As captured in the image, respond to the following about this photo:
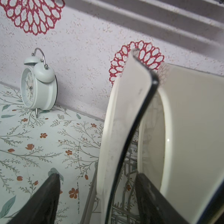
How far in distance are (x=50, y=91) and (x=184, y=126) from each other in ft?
0.960

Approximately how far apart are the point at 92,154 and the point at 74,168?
0.185 feet

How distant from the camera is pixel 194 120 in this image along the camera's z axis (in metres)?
0.103

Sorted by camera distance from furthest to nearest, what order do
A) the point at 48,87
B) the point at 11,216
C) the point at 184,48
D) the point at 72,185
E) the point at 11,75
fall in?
the point at 11,75
the point at 184,48
the point at 48,87
the point at 72,185
the point at 11,216

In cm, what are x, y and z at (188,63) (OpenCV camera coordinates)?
(21.7, -13.0, 38.6)

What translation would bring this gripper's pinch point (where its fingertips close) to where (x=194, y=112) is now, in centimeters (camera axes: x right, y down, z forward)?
(7.5, -4.8, 0.9)

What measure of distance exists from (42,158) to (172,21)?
0.438 meters

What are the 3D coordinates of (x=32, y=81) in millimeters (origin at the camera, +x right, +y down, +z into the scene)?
(-209, -75, 304)

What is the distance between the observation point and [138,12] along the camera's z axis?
13.17 inches

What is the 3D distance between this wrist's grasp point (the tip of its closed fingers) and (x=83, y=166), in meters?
0.180

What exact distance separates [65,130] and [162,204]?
0.296m

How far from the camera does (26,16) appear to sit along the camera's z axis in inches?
13.46

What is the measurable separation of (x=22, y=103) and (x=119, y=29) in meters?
0.347

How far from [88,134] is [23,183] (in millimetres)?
178

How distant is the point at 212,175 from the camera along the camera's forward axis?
0.085 meters

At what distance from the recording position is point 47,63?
398 mm

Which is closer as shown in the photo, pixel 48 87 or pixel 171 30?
pixel 48 87

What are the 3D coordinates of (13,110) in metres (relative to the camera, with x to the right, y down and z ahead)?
(-0.266, -0.003, 0.308)

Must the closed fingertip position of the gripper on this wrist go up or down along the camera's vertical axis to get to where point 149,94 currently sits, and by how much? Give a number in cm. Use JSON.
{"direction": "up", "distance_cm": 5.4}

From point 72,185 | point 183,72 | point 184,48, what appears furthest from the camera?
point 184,48

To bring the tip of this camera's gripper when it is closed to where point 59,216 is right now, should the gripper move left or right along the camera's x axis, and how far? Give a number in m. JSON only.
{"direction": "left", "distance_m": 0.065}

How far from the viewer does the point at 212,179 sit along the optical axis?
8.5 centimetres

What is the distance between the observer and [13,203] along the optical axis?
0.168 metres

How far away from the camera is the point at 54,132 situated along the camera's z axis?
303 millimetres

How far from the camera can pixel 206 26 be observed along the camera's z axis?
0.343 metres

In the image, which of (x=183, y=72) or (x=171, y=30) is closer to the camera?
(x=183, y=72)
